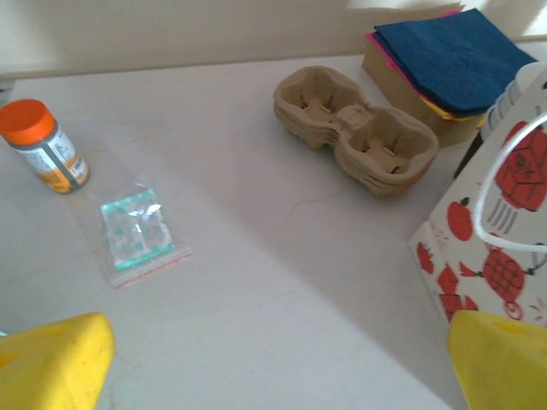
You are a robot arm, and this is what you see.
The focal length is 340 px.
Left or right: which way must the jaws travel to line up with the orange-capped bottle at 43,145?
left
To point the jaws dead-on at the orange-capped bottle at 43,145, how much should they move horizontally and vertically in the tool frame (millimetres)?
left by 250 mm / down by 25 mm
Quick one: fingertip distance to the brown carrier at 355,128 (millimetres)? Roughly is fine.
352 mm
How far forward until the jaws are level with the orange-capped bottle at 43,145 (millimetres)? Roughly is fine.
277 mm
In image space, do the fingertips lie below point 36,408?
no
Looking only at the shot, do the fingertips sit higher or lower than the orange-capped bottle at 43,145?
lower
